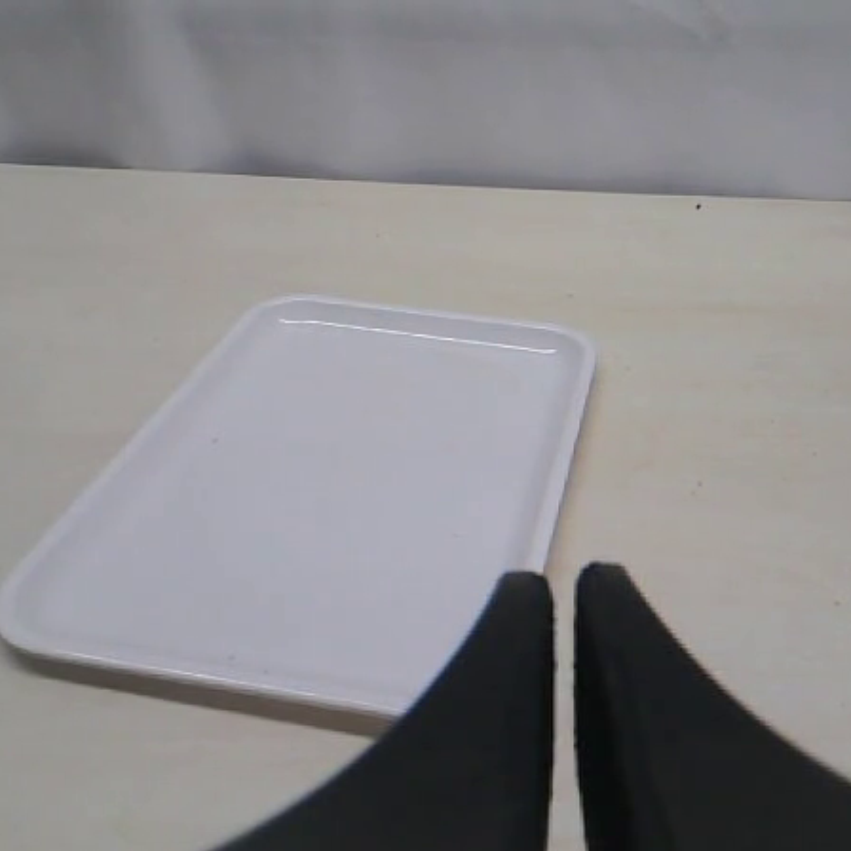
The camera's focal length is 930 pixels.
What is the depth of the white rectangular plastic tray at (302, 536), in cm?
40.2
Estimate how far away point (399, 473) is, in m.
0.42
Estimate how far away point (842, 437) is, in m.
0.46
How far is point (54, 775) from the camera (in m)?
0.29
